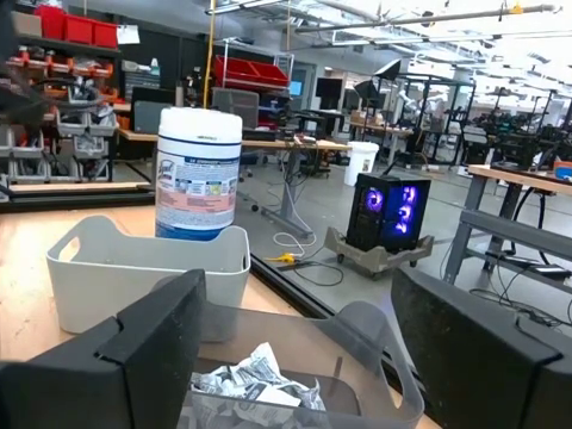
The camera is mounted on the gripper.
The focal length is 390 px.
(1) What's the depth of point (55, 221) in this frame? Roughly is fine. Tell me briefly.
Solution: I'd estimate 0.7 m.
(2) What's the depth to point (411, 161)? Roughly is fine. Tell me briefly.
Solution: The depth is 5.3 m.
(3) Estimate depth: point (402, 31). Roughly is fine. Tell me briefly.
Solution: It's roughly 5.4 m from the lens.
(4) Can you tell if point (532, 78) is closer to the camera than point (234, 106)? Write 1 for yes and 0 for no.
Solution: 0
